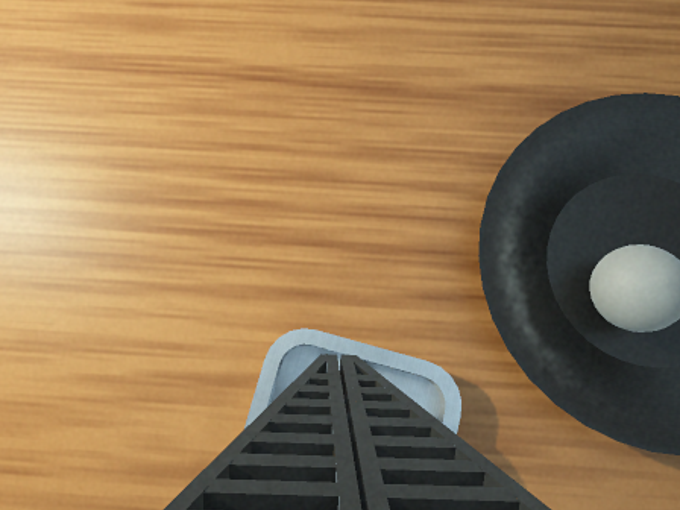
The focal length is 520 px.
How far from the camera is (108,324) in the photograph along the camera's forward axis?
0.261 m

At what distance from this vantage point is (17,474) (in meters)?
0.244

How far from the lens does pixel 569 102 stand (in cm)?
29.0

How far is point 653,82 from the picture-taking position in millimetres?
293

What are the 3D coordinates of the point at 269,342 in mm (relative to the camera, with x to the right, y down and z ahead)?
(-36, 44, 260)

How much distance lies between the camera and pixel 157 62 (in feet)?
0.962

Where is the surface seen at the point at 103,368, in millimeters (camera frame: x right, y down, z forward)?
(-119, 57, 256)

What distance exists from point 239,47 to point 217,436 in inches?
8.34

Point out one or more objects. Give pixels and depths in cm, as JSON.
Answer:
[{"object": "ball", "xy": [641, 289], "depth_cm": 22.5}]

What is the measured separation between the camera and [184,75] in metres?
0.292

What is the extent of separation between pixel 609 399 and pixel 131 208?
0.833 feet

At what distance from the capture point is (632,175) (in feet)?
0.908

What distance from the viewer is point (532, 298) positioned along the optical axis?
256 mm
